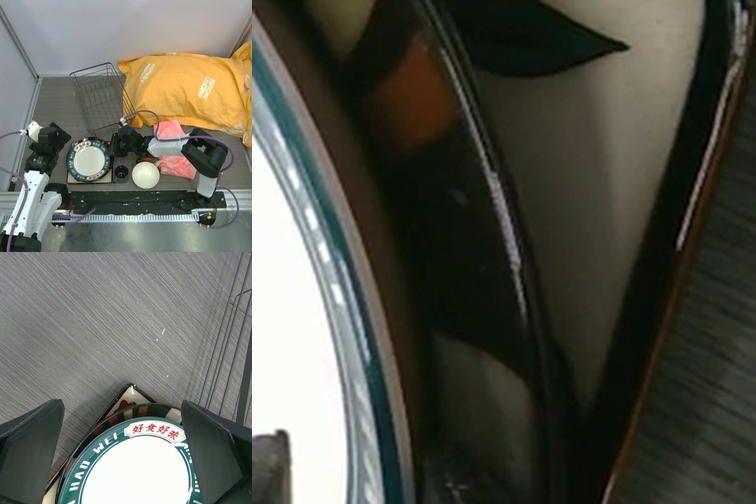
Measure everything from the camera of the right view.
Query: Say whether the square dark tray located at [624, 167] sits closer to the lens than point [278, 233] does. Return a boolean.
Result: true
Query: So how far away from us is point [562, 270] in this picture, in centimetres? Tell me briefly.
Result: Relative to the camera, point [562, 270] sits at a depth of 14 centimetres.
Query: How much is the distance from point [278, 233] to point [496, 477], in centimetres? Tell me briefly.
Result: The segment joining point [278, 233] and point [496, 477] has a length of 6 centimetres.
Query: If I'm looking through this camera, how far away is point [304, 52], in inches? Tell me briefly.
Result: The camera sees point [304, 52] at a depth of 5 inches.
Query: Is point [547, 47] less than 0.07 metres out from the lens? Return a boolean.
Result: false
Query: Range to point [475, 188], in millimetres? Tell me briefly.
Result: The estimated depth of point [475, 188] from the camera is 123 millimetres.
